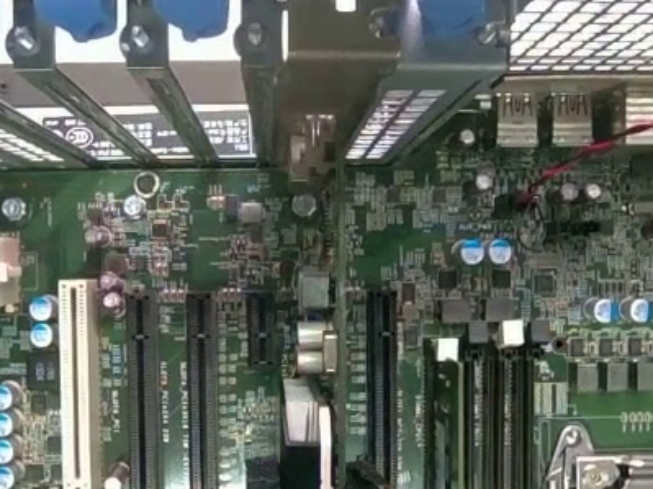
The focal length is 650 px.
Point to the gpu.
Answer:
(310, 354)

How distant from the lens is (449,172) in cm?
22.8

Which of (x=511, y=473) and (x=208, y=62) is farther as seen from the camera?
(x=511, y=473)

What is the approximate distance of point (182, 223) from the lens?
0.220 m

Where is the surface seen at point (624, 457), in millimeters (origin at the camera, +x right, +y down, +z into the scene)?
(102, 73, 225)

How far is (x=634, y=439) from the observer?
22.8 cm

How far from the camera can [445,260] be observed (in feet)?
0.744

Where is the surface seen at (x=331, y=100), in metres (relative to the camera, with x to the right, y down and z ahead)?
(0.001, -0.031, 0.140)

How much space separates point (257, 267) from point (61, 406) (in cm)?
8.0

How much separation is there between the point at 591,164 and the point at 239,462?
0.523 feet

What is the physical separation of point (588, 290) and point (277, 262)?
0.356ft

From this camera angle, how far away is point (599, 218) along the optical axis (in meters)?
0.231

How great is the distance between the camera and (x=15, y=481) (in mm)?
207

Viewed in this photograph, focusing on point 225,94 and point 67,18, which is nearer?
point 67,18

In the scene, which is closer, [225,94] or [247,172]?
[225,94]

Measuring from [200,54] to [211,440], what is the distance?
0.144 meters

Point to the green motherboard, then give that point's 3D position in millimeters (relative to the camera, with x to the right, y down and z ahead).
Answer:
(576, 255), at (87, 4, 230)

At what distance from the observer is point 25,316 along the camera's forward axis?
214 millimetres

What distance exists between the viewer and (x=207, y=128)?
170 mm
